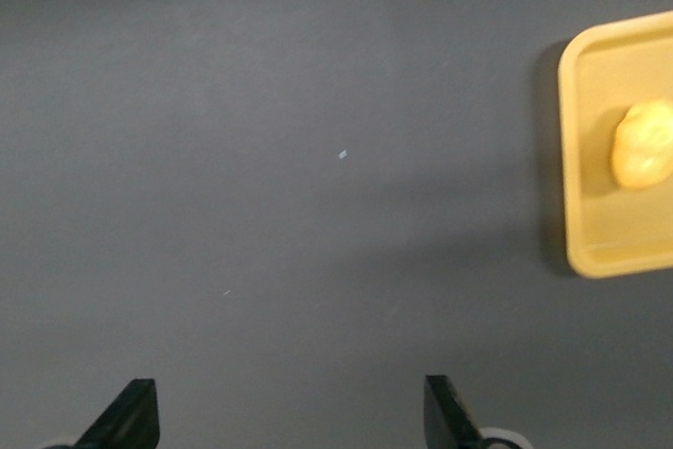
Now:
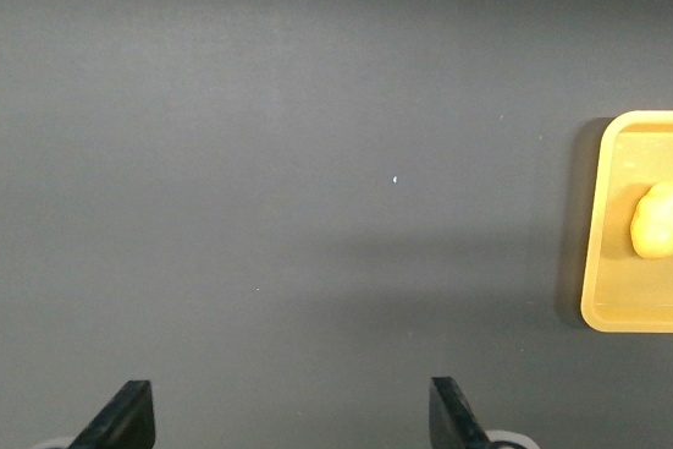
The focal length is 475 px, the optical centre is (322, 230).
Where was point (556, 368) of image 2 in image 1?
[554, 321]
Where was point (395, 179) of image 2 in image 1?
[343, 153]
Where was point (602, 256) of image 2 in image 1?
[583, 196]
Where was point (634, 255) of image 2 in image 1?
[618, 188]
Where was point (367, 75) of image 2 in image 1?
[289, 46]
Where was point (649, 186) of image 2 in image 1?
[625, 109]
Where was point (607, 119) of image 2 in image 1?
[566, 42]
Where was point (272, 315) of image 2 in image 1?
[247, 313]
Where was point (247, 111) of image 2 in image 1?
[173, 111]
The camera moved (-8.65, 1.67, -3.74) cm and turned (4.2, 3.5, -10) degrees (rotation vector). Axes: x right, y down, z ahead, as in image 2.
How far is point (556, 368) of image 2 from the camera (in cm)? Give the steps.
In image 1: (554, 321)
Lens distortion: small
Corrected for the turn = (554, 321) rotated by (-4.2, -3.5, 10) degrees = (501, 391)
Parallax in x = 501 - 556 = -55 px
Pixels from centre = 501 - 322 = 179 px
Depth = (focal length * move right - pixels from centre * move ahead) / parallax = (475 * (-8.65) - 179 * (-3.74)) / (-55) = (-4108.75 - (-669.46)) / (-55) = -3439.29 / (-55) = 62.5 cm
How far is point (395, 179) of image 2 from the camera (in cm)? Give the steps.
In image 1: (343, 153)
Lens distortion: small
Corrected for the turn = (343, 153) rotated by (-4.2, -3.5, 10) degrees = (324, 191)
Parallax in x = 324 - 395 = -71 px
Pixels from centre = 324 - 322 = 2 px
Depth = (focal length * move right - pixels from centre * move ahead) / parallax = (475 * (-8.65) - 2 * (-3.74)) / (-71) = (-4108.75 - (-7.48)) / (-71) = -4101.27 / (-71) = 57.8 cm
